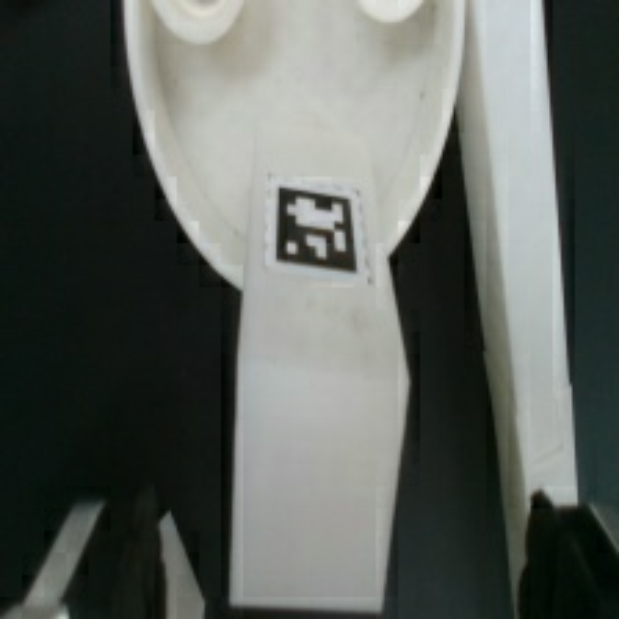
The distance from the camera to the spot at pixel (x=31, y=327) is 18.1 centimeters.
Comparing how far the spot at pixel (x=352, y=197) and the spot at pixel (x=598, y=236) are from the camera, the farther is the spot at pixel (x=598, y=236).
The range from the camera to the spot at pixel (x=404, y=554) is 22.0 centimeters.
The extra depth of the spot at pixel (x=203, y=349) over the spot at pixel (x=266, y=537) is 9.1 centimeters.
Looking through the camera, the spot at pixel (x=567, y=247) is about 18.5 centimeters away.
